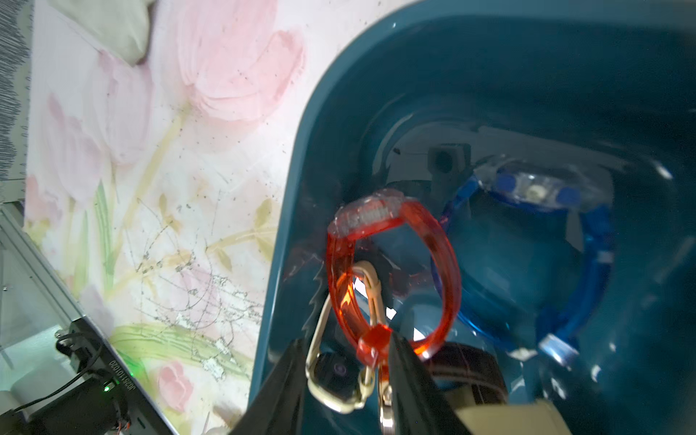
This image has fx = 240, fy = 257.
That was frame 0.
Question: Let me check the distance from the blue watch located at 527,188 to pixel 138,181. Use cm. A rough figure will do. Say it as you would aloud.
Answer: thirty centimetres

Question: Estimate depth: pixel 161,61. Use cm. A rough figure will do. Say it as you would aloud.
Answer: nineteen centimetres

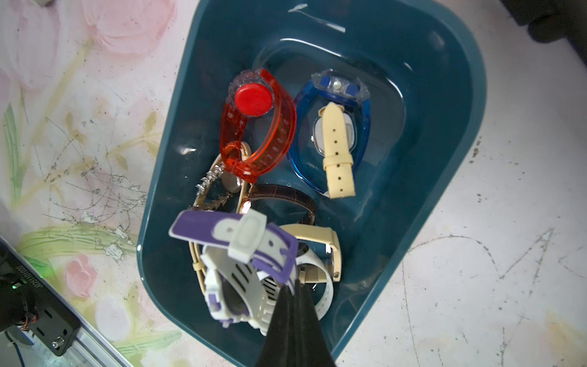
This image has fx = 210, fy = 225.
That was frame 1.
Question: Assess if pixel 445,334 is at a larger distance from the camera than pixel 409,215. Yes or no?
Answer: yes

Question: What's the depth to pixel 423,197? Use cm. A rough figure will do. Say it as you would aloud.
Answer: eleven centimetres

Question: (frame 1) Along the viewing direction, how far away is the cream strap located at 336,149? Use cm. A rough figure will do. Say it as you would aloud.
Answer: twelve centimetres

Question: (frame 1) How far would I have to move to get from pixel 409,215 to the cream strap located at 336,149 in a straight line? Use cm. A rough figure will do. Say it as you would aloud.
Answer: five centimetres

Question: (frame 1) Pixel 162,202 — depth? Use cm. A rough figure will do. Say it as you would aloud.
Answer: sixteen centimetres

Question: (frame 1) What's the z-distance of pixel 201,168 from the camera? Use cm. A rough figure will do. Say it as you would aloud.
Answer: eighteen centimetres

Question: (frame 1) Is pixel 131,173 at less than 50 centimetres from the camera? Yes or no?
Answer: yes

